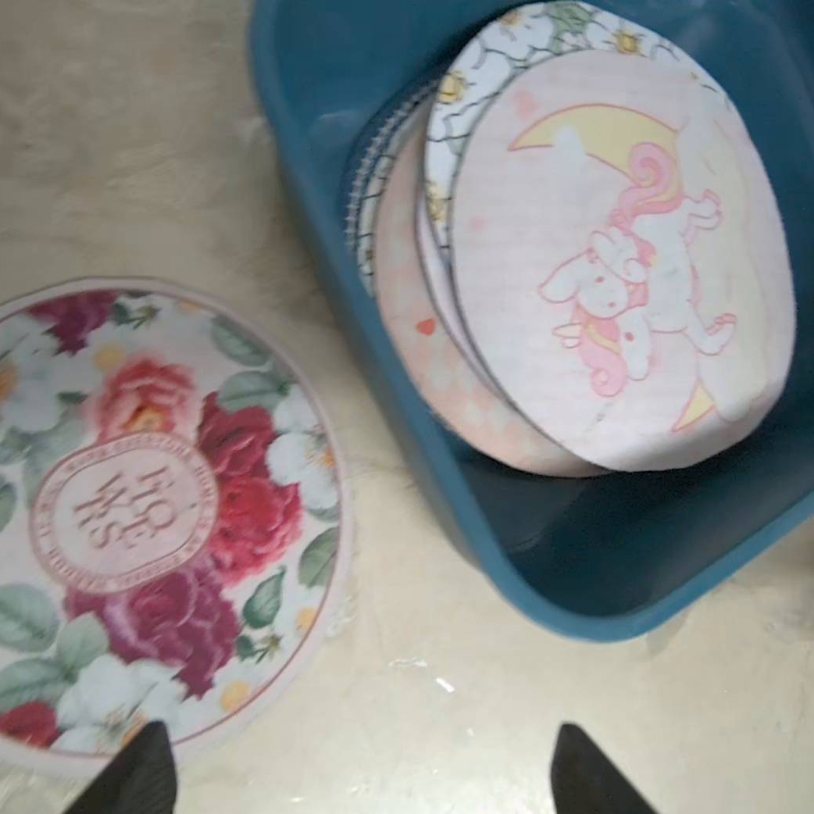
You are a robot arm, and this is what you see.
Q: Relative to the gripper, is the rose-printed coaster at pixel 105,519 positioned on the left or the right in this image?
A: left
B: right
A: A
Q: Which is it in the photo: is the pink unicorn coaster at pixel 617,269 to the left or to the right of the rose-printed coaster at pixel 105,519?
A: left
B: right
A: B
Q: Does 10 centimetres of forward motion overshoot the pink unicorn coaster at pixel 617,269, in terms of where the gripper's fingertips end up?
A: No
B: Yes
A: A
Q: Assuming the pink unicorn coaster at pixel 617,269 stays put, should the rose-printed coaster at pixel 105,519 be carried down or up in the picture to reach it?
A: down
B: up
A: B
